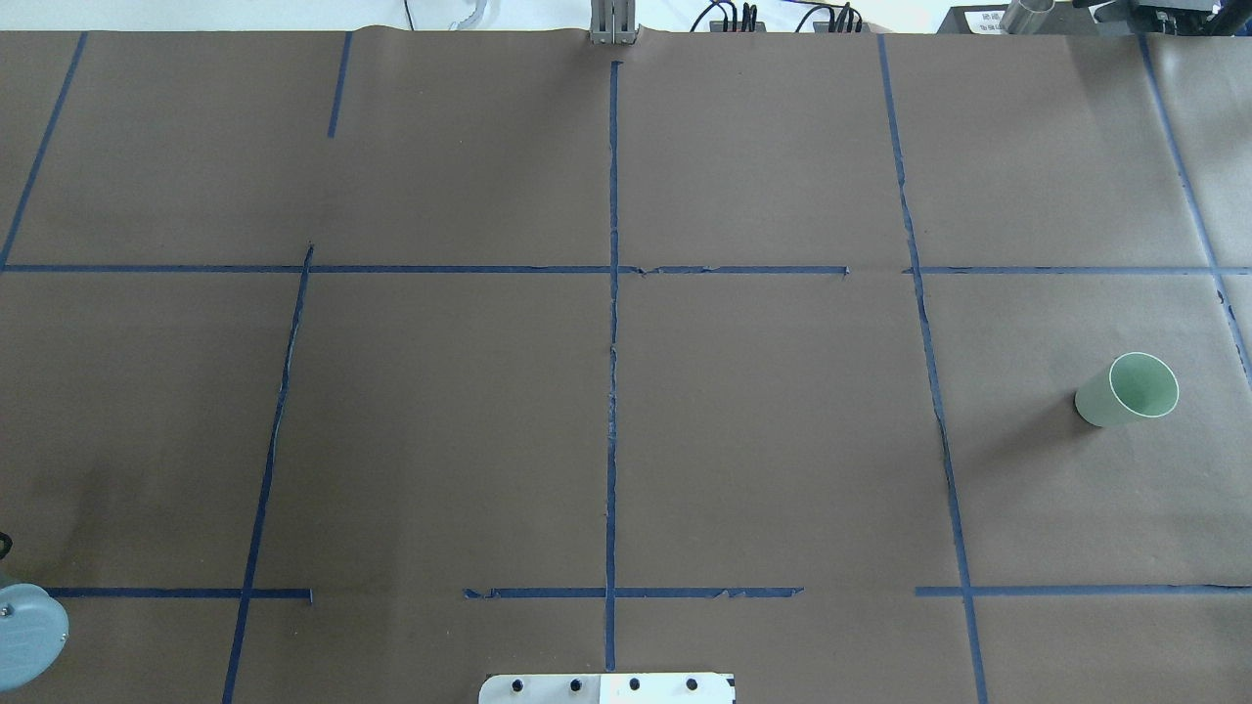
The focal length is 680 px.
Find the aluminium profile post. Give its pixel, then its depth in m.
(611, 22), 0.992 m
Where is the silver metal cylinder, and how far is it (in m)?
(1022, 18), 1.076 m
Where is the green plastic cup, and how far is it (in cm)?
(1137, 383), 80.3 cm
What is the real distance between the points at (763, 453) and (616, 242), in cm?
33.8
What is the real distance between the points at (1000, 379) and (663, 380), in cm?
42.2
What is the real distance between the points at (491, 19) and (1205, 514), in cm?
126.4
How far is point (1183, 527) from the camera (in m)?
0.790
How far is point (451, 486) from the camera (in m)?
0.797
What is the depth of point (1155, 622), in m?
0.755
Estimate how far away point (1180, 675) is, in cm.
73.4
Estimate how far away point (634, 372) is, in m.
0.850
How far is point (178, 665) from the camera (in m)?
0.722
